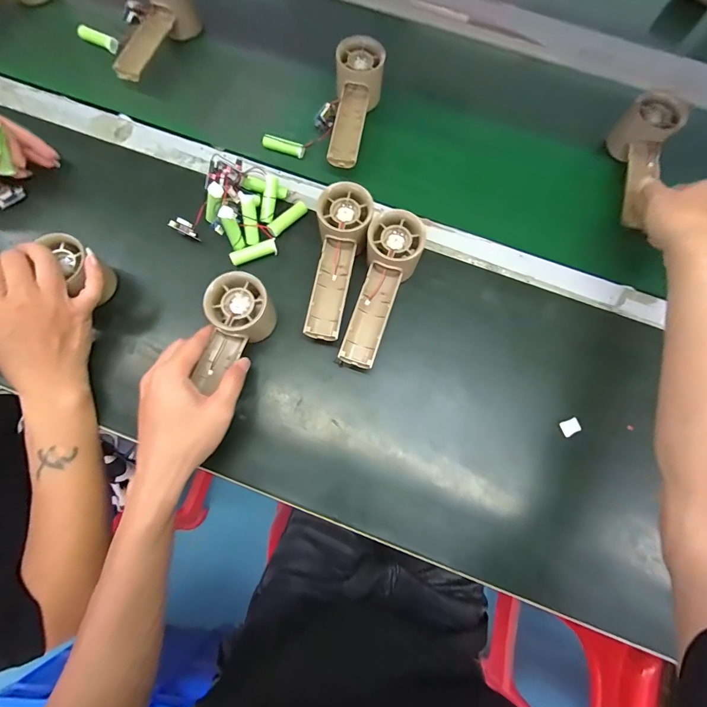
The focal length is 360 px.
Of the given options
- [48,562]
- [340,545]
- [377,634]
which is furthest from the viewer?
[340,545]

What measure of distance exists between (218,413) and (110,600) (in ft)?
0.521

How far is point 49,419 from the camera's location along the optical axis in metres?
0.317

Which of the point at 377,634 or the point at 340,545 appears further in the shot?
the point at 340,545

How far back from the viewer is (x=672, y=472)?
25.4 centimetres

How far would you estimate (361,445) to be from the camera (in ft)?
1.155

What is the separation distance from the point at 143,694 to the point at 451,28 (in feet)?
2.796

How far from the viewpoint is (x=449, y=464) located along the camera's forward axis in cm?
34.6

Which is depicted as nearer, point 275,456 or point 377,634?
point 275,456

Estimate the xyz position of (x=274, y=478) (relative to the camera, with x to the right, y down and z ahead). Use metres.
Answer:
(-0.077, 0.123, 0.352)

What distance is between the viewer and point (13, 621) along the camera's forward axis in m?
0.299

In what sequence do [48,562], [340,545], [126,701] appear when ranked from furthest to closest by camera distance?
[340,545]
[48,562]
[126,701]

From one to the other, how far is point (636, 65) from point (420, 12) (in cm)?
30.6

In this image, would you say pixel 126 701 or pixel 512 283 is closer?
pixel 126 701

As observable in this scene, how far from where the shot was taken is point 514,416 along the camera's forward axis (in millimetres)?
364

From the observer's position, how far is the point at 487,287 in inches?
15.79

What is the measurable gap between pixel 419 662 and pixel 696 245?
0.469 m

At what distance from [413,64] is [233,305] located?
51.6 centimetres

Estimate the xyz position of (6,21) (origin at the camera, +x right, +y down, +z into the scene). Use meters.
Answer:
(-0.490, -0.470, 0.505)

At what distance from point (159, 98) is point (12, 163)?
8.41 inches

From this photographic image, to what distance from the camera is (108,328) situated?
382 mm

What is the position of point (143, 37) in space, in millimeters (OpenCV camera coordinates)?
(-264, -398, 450)

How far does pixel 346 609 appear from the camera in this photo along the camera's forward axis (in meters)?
0.415
